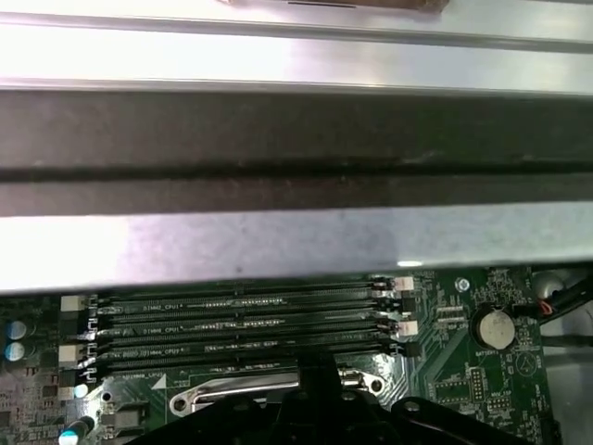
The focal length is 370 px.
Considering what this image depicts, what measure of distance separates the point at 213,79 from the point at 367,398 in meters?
0.188

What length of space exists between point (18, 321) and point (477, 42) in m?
0.307

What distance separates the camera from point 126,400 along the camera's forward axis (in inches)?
6.51

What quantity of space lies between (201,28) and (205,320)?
171mm

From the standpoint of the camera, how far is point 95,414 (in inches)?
6.41

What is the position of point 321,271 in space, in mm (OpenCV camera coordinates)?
(3, 4, 36)

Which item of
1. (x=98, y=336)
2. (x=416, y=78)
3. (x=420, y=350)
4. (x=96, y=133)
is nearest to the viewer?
(x=96, y=133)

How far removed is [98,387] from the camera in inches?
6.49

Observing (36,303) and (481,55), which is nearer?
(36,303)

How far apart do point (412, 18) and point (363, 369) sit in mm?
222

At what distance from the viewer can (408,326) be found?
0.559ft

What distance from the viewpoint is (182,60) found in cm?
21.6

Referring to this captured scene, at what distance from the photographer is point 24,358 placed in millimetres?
161

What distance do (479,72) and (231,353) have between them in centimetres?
23.3

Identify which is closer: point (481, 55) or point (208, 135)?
point (208, 135)

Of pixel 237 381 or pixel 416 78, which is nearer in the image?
pixel 237 381

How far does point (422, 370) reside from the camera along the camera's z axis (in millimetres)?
186

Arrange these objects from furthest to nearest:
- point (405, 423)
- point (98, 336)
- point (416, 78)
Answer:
1. point (416, 78)
2. point (98, 336)
3. point (405, 423)

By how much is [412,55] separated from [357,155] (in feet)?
0.780

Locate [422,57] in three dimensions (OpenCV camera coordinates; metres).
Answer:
(0.083, -0.110, 0.239)

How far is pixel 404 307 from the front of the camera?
17.3 centimetres

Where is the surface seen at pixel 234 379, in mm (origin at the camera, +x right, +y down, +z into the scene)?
(-28, 72, 172)

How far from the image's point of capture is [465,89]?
0.784ft
